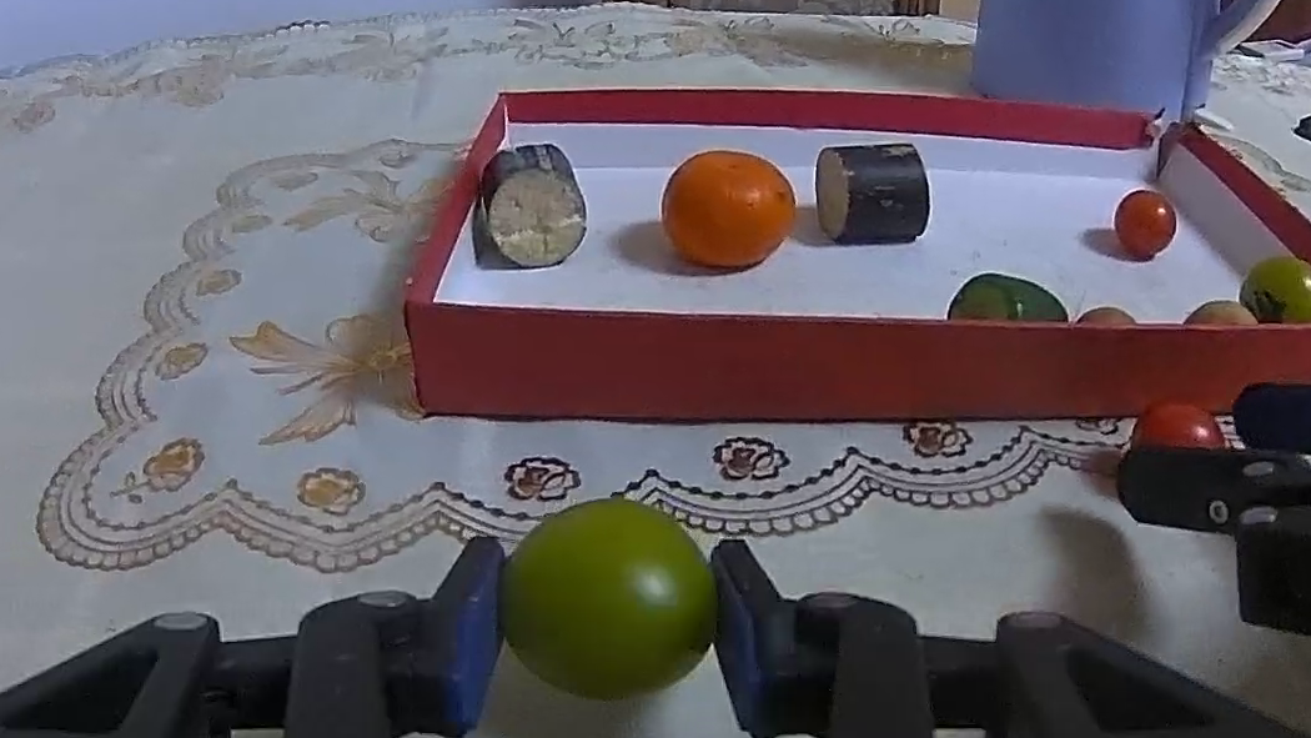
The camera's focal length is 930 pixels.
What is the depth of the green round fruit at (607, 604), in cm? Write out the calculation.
Physical span ≈ 3.0 cm
Endpoints: (588, 502), (626, 698)
Apparent span = √((626 - 588)² + (698 - 502)²) = 200 px
Distance from the camera = focal length × physical span / apparent span = 930 × 3.0 / 200 = 13.9 cm
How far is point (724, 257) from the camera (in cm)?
30.6
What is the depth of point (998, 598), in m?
0.19
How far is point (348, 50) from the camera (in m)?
0.60
